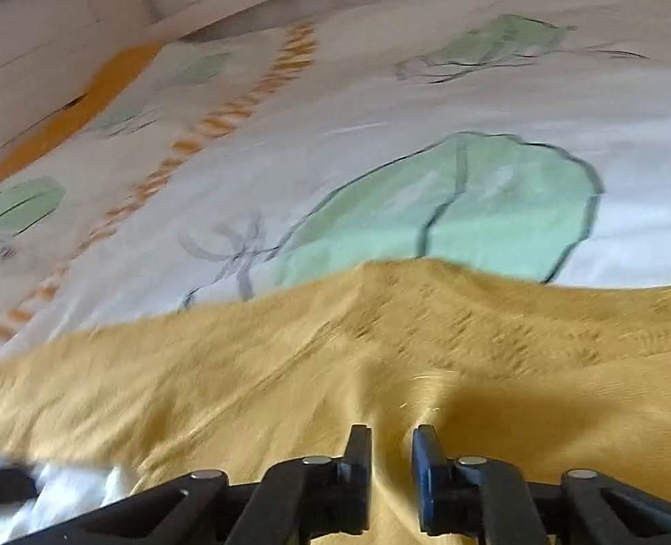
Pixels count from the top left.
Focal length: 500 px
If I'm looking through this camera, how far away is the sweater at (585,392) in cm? ~17.1 centimeters
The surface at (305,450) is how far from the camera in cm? ~19.8 centimeters
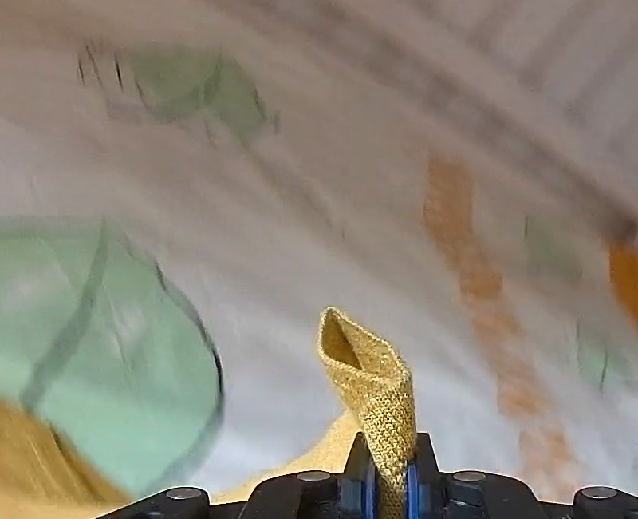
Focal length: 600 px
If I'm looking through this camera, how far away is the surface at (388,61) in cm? ~99.5 centimeters
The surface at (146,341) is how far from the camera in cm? ~35.5 centimeters
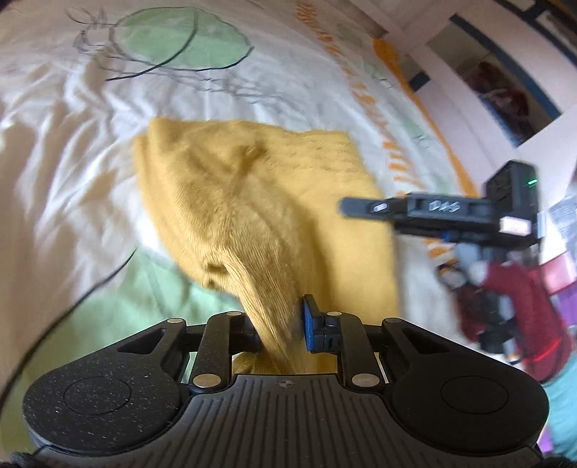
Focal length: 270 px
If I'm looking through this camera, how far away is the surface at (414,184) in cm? ~42.7 centimeters
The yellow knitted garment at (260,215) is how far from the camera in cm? ~15.6 centimeters
